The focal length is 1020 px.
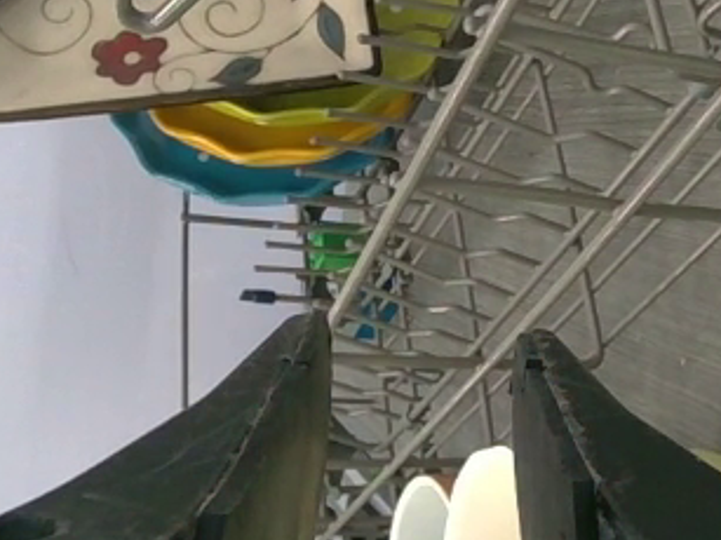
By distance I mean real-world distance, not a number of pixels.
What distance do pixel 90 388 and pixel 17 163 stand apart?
207mm

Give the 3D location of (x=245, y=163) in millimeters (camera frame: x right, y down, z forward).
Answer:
(-66, -63, 600)

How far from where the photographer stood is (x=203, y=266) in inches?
36.54

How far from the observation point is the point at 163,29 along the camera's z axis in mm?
535

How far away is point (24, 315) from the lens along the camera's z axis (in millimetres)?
890

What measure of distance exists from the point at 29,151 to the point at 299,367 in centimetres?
80.1

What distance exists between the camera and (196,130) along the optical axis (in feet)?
1.938

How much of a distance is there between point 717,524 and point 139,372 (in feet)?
2.910

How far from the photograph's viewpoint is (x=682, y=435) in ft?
1.369

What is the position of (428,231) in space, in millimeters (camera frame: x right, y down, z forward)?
(46, -26, 672)

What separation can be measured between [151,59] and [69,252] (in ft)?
1.307

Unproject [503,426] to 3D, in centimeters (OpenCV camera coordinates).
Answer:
(7.9, 8.5, 55.6)

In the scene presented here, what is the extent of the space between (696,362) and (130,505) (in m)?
0.366

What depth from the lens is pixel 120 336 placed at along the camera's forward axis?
3.009 ft

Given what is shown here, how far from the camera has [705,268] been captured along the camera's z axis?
40.7 cm

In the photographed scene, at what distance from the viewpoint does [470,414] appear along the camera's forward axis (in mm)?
589

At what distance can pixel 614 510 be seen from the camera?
7.7 cm
